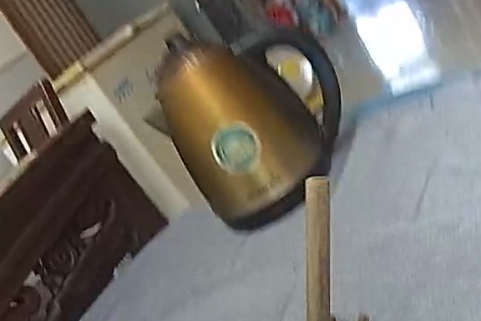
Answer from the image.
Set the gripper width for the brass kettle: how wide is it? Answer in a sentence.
The width of the brass kettle is 20.1 cm.
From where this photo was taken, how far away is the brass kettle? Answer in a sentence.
The brass kettle appears at a camera distance of 54.7 cm.
